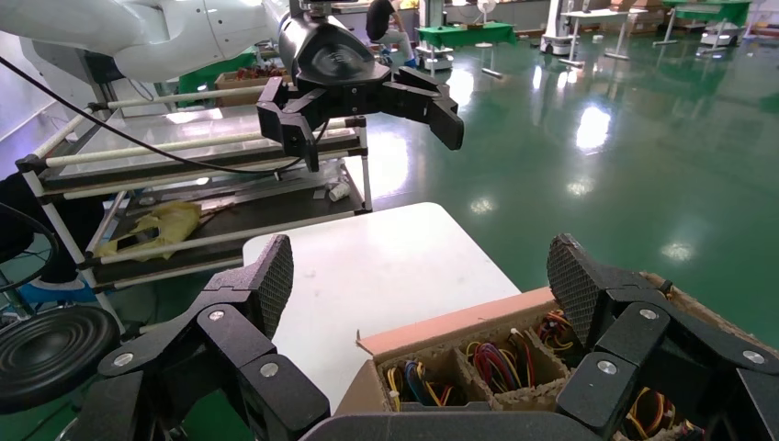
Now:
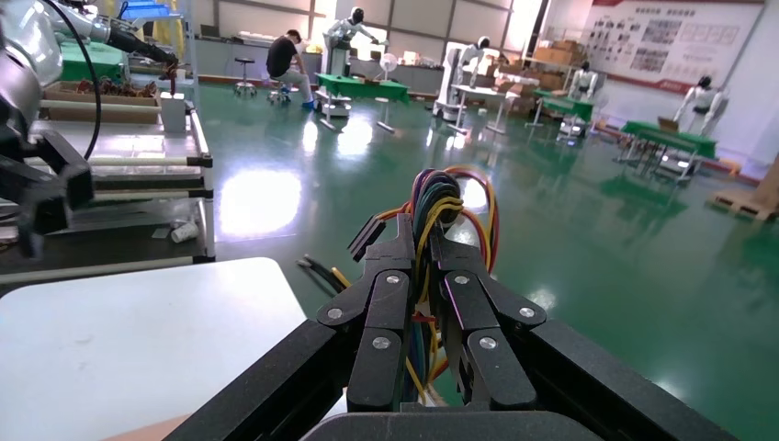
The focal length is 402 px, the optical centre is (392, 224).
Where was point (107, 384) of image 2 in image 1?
[342, 306]
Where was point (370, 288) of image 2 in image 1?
on the gripper
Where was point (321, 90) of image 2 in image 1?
[422, 45]
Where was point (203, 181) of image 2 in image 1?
[359, 140]
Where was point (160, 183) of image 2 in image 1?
[325, 145]
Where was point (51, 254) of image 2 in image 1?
[246, 217]
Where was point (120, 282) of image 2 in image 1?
[321, 230]
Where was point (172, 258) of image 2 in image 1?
[337, 213]
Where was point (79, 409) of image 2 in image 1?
[330, 323]
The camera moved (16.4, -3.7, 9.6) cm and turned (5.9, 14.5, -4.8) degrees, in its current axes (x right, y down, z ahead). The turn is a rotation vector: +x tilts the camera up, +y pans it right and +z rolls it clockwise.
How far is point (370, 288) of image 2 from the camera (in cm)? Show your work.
Match in image 1: it moves with the camera, so can't triangulate
Depth by eye ~ 11.4 cm
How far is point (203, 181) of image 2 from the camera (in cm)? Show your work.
Match in image 1: (359, 140)
Lens distortion: small
Without the rotation = (359, 140) rotated by (-5.9, -14.5, 4.8) degrees = (259, 172)
Shift in x = 259 - 203 = 56 px
Pixels from centre = 259 - 392 = -133 px
Depth = (focal length * move right - pixels from centre * move ahead) / shift = (402 * 16.4 - (-133) * 9.6) / 56 = (6592.8 - (-1276.8)) / 56 = 7869.6 / 56 = 140.5 cm
